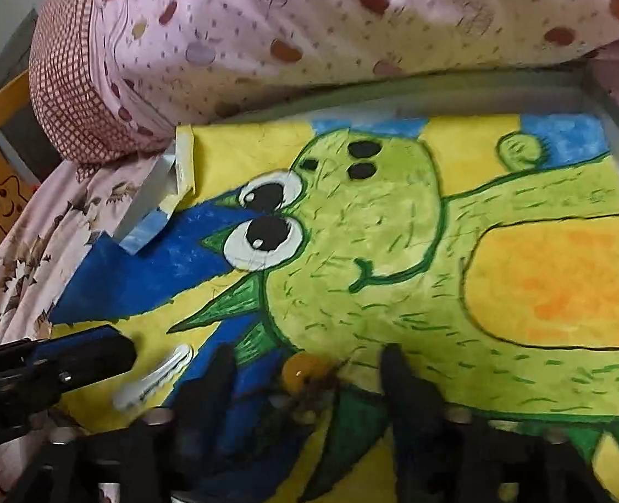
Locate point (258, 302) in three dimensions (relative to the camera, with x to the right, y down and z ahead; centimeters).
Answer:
(-2.7, 2.7, 17.7)

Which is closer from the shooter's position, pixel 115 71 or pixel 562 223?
pixel 562 223

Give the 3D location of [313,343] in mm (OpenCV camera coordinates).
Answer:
(2, 42, 152)

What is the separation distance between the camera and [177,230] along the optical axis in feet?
0.795

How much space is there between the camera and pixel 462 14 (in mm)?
123

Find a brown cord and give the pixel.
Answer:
[300, 371]

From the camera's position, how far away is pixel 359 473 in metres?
0.104

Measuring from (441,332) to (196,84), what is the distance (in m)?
0.219

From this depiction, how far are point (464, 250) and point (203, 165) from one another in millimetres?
205

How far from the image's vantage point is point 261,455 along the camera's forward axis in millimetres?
123

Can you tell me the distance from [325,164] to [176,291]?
131mm

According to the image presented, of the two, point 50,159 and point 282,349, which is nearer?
point 282,349

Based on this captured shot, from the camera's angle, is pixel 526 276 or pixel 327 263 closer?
pixel 526 276

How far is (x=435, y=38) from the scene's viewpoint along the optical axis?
0.469 feet

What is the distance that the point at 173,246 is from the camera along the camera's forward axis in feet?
0.761

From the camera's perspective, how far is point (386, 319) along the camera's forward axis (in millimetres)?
147

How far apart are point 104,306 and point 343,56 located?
0.708 feet

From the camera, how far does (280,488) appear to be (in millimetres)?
106
